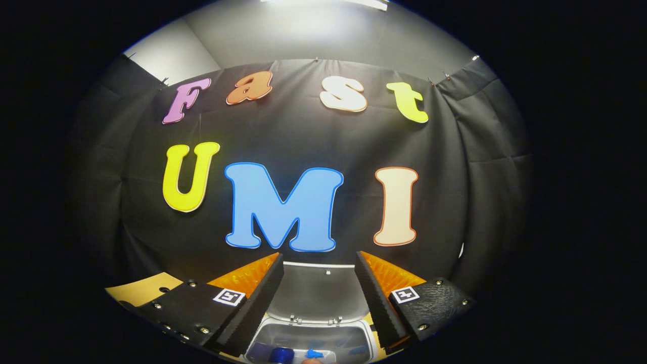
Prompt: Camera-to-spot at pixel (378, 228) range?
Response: 451 millimetres.

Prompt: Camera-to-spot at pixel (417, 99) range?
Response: 525 millimetres.

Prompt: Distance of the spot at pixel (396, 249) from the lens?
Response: 446 millimetres.

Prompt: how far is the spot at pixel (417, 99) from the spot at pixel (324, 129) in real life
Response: 500 millimetres.

